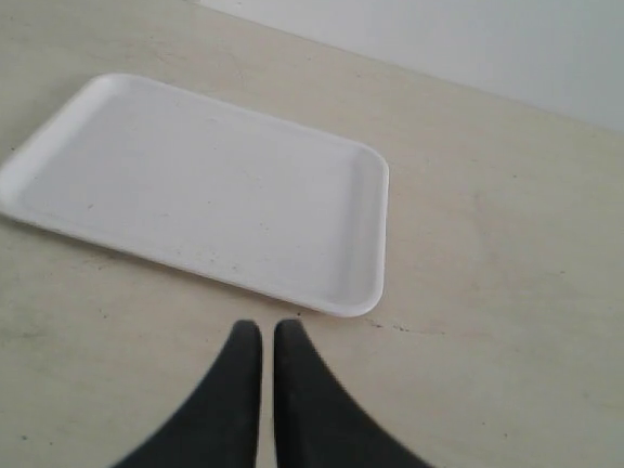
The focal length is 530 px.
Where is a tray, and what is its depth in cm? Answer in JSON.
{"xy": [174, 177], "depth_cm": 39.6}
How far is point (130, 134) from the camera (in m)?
0.423
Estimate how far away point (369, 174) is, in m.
0.446
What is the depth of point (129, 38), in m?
0.549
